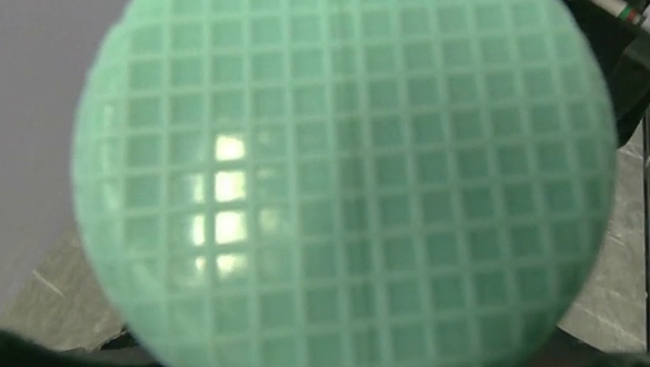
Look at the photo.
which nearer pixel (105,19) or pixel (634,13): pixel (634,13)
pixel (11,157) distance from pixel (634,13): 670 mm
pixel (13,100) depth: 672 mm
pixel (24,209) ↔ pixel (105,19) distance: 269 mm
